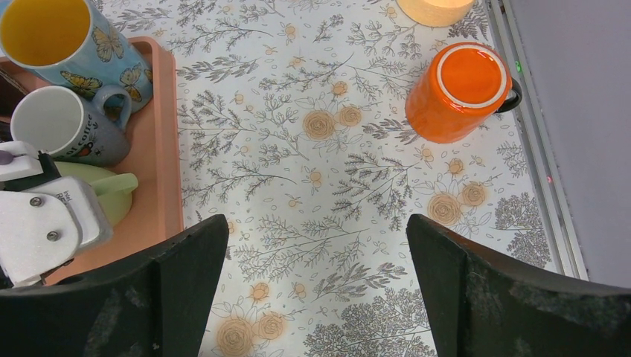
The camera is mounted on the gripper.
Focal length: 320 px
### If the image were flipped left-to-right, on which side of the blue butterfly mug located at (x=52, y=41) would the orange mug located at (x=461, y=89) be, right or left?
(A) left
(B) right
A

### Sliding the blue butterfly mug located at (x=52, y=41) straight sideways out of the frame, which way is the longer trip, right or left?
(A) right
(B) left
A

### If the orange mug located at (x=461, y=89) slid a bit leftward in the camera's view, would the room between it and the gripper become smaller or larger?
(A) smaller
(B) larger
A

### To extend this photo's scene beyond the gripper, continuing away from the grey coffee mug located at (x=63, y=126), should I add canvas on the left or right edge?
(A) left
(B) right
B

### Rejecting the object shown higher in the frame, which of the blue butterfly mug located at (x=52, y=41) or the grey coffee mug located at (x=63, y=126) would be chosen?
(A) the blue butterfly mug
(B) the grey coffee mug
B

